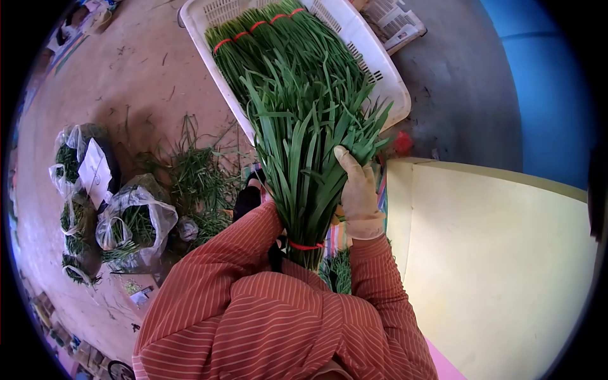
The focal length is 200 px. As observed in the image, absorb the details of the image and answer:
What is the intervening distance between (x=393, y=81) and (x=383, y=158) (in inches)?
31.76

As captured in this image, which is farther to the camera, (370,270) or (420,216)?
(420,216)

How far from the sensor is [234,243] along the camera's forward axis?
312 mm

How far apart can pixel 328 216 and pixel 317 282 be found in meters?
0.151

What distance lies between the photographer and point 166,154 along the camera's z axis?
3.162ft

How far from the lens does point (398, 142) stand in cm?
118.6

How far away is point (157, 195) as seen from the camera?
876mm

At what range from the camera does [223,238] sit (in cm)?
31.2

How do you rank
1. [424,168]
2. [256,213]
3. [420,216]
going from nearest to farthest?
[256,213] < [424,168] < [420,216]

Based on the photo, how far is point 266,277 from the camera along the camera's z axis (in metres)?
0.240

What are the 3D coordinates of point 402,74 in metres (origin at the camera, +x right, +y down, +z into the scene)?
(0.739, -0.911, 1.154)

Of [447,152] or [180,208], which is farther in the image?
[447,152]

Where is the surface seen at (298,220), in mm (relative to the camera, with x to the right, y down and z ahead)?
(-14, 53, 368)

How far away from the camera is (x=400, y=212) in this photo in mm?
1179

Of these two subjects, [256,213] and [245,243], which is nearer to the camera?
[245,243]

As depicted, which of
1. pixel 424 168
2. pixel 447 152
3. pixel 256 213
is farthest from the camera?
pixel 447 152

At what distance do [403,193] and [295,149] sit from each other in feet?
3.407

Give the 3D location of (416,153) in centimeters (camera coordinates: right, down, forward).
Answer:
(90.9, -32.1, 139.4)

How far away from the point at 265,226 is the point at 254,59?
1.703ft

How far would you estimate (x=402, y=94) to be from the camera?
1.553 feet

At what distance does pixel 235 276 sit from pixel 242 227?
0.343 feet

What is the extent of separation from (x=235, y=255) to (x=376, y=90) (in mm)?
621

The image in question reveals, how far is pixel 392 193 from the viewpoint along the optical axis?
1233 mm
